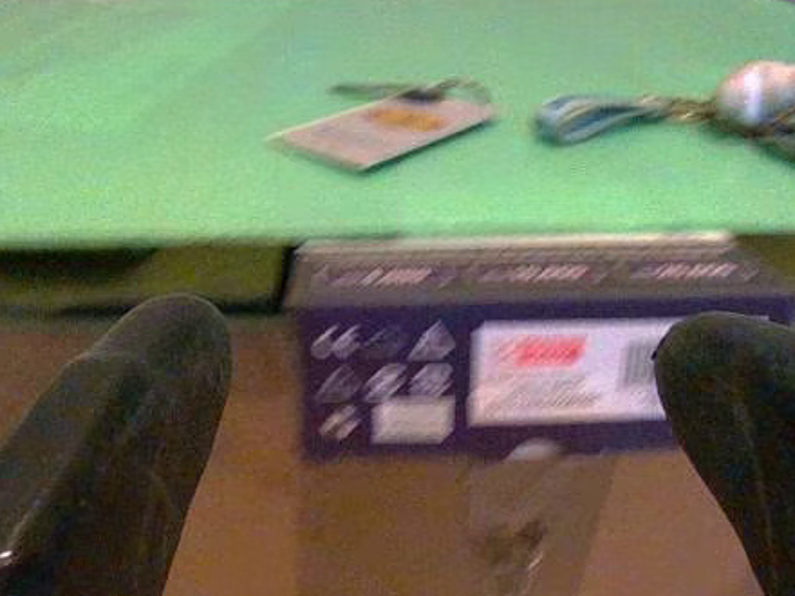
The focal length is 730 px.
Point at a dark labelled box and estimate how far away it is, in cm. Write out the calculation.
Pixel: (499, 347)
Opposite edges: (540, 239), (545, 452)
Size in pixels = √((545 - 540)² + (452 - 239)²) = 213 px
Physical size ≈ 6.1 cm
Depth = focal length · physical size / size in pixels = 730 · 6.1 / 213 = 20.9 cm
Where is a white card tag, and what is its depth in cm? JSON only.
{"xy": [374, 132], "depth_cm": 29.0}
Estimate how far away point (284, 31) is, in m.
0.471
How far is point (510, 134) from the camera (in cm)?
29.4
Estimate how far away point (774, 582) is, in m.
0.077
